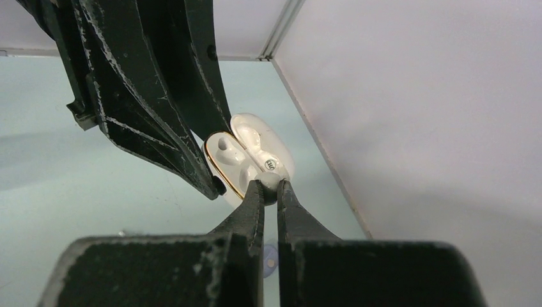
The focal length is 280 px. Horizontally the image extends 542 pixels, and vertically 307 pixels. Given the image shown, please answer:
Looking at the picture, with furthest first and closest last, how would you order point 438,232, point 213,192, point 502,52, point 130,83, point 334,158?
point 334,158, point 438,232, point 502,52, point 213,192, point 130,83

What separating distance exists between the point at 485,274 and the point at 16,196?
0.79 m

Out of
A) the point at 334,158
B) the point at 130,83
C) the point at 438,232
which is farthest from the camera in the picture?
the point at 334,158

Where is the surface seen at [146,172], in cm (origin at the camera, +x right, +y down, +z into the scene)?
(-23.8, 3.3, 51.3)

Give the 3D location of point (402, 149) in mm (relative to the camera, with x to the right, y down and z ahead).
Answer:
(275, -11, 583)

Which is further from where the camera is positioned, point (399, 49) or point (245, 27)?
point (245, 27)

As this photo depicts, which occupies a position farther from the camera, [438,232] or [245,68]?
[245,68]

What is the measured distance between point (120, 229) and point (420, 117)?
1.918 ft

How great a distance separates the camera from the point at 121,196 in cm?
47.3

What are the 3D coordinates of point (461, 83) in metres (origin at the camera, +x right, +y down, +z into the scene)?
(0.328, -0.124, 0.474)

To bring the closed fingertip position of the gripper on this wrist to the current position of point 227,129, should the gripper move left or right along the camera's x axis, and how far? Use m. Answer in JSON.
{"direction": "left", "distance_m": 0.028}

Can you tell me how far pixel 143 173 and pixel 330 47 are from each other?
527 millimetres

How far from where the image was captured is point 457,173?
1.652 feet

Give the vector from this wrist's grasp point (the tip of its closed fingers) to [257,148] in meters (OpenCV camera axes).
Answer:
(-0.009, -0.021, 0.016)

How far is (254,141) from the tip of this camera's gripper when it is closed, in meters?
0.03

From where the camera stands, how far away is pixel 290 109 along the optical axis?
0.78 metres

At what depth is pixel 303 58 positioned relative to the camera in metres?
0.78

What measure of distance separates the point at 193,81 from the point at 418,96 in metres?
0.50

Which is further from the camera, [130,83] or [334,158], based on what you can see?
[334,158]

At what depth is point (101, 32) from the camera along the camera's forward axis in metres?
0.11

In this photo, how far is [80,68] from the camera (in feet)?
0.47

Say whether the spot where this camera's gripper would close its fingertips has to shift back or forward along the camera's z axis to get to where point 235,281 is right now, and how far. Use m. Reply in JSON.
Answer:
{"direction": "back", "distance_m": 0.113}

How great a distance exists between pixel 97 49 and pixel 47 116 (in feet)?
1.58

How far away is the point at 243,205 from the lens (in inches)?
4.14

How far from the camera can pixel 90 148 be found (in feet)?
1.61

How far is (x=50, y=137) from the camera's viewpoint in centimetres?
47.1

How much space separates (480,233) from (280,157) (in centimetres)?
50.8
